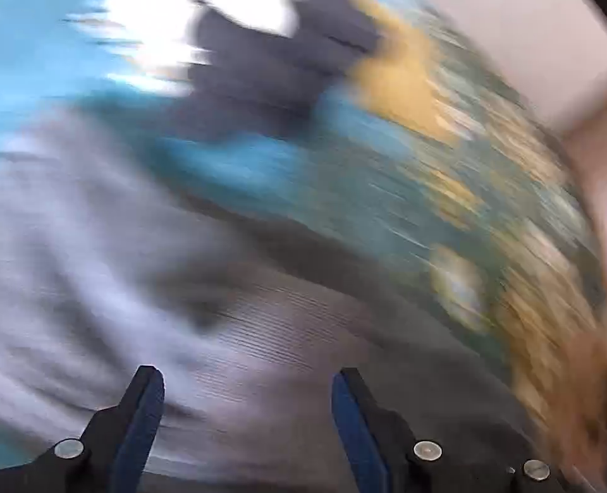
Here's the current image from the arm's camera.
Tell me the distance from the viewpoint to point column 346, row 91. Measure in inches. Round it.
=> 15 in
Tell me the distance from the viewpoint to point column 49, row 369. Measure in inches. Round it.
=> 6 in
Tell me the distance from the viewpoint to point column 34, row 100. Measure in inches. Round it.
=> 8 in
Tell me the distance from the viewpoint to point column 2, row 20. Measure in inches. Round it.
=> 9 in
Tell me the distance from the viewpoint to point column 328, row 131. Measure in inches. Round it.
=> 13 in
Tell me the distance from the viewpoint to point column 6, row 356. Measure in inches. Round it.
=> 6 in
